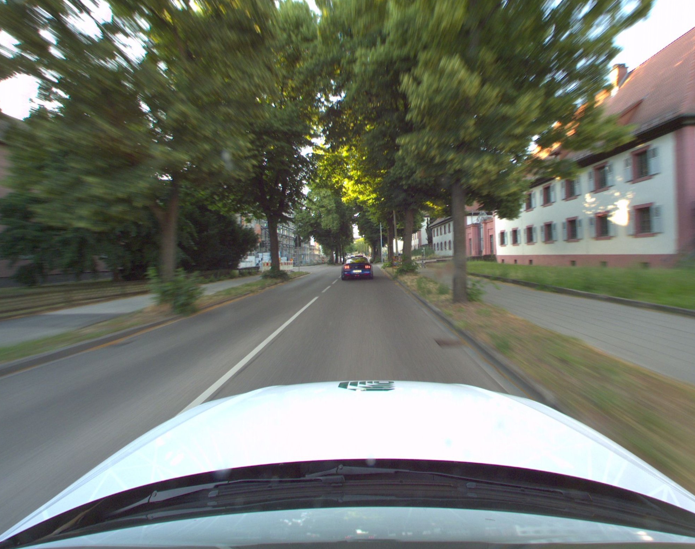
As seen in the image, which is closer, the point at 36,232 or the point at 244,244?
the point at 36,232

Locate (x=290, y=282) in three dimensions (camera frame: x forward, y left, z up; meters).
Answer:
(21.82, 3.54, -0.49)

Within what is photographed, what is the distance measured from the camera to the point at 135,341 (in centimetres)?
734

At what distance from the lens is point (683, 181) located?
14.9 meters

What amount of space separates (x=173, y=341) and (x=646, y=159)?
75.3ft

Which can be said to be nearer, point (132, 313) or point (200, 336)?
point (200, 336)

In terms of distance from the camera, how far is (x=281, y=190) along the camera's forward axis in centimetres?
2318

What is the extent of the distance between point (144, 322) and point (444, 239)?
58.5 metres

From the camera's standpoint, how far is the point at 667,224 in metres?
16.0

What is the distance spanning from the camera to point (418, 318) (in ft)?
26.9

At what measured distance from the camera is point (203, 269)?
24161 mm

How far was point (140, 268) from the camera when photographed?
23.2 metres

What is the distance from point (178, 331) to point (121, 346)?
133 cm

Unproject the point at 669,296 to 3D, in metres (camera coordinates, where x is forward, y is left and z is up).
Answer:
(8.08, -7.91, -0.53)

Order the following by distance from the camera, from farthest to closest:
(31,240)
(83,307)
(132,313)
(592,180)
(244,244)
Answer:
(244,244) → (592,180) → (31,240) → (83,307) → (132,313)

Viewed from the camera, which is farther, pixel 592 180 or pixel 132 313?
pixel 592 180

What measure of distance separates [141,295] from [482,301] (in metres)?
13.7

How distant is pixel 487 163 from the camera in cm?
813

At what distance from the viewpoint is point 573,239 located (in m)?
23.6

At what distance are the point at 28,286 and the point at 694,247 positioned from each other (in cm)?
3449

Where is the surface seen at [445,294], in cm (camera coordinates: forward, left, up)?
(1127, -329, -64)

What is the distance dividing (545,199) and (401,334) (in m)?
26.3

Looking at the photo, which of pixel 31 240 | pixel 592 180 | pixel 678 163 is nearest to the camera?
pixel 678 163
